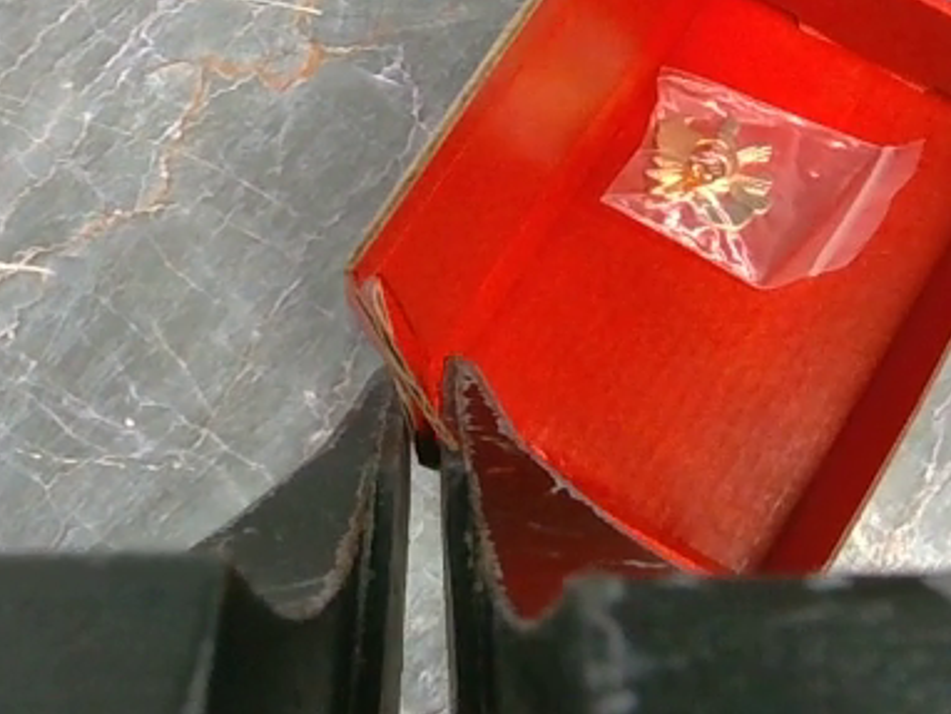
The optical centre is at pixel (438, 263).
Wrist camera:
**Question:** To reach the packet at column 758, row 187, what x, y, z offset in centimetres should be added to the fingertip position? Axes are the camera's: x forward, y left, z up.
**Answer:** (6.5, -7.2, 3.6)

